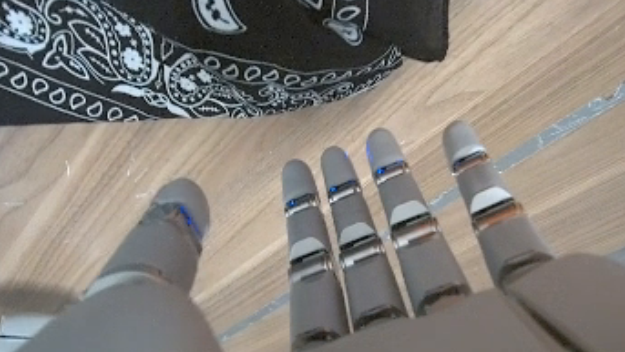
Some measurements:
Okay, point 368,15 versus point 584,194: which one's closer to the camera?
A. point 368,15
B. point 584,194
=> A. point 368,15
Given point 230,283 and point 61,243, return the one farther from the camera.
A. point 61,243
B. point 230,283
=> B. point 230,283
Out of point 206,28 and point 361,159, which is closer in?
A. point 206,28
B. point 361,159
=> A. point 206,28
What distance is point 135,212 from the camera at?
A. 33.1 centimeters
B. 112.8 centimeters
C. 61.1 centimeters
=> A. 33.1 centimeters
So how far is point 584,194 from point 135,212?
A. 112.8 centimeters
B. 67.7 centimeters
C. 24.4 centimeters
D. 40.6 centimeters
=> D. 40.6 centimeters
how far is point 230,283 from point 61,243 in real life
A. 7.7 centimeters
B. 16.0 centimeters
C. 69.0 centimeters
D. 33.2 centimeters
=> B. 16.0 centimeters
